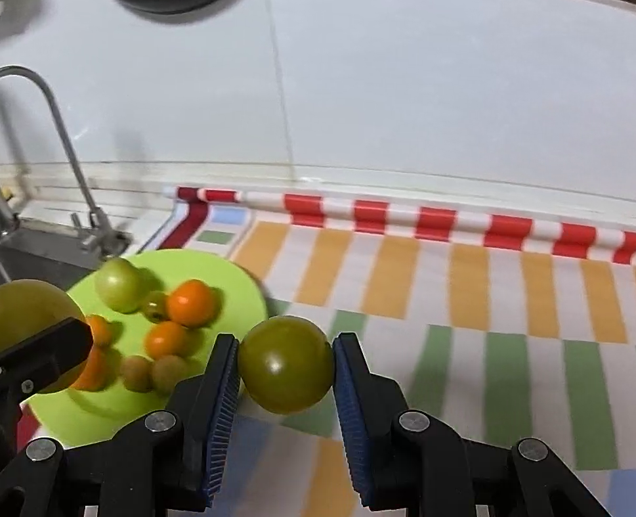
[INFO] the point at <263, 150> z distance from camera: 419 mm
[INFO] deeper of the point at <366, 450> and the point at <596, 395>: The point at <596, 395>
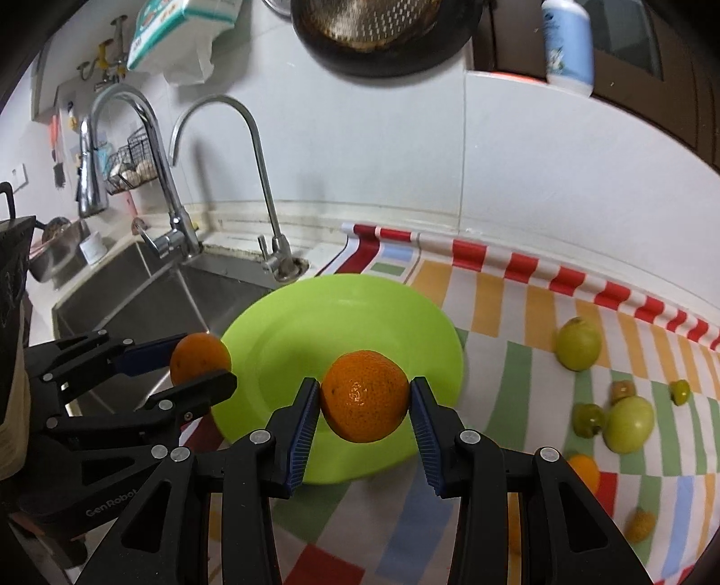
[INFO] the point at <329, 261> z distance from camera: 381 mm
[INFO] deeper of the point at <589, 252> and the point at <424, 526>: The point at <589, 252>
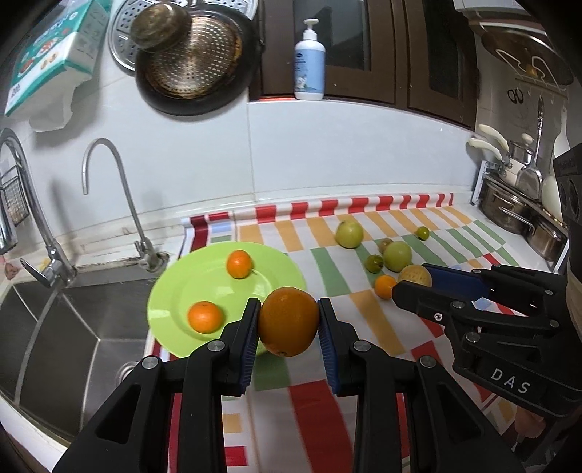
[INFO] the point at <102, 310> z distance from camera: 290 mm
[INFO] deeper of the point at <459, 224> and the point at <147, 129>: The point at <459, 224>
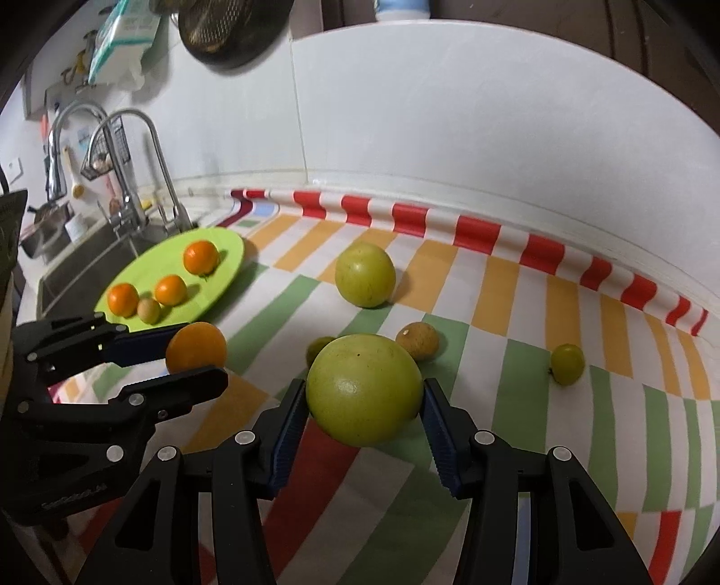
[INFO] the point at <397, 218> z distance from camera: 296 mm
[INFO] deeper of the point at <461, 243> and the point at <536, 174>: The point at <461, 243>
